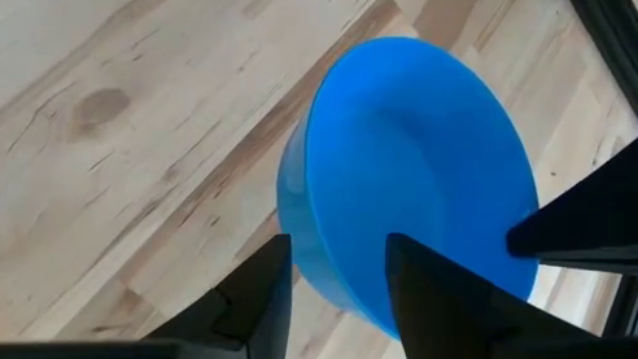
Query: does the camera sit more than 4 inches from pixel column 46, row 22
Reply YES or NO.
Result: YES.
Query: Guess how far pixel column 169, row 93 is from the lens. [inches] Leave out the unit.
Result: 9.4
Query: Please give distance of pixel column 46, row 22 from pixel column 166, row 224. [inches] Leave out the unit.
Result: 4.8
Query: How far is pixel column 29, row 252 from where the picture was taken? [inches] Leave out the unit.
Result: 7.8
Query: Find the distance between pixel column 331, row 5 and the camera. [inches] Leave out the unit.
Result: 12.0
